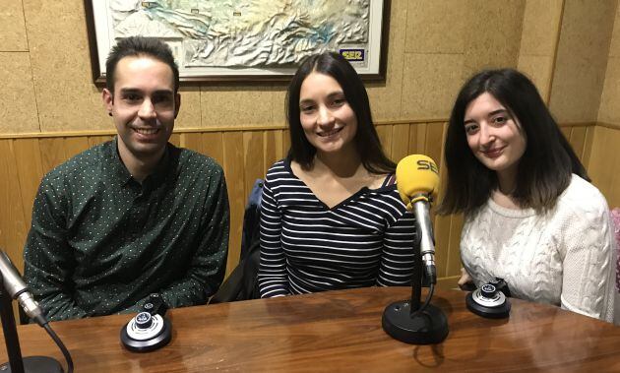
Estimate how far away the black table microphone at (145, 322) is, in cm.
110.5
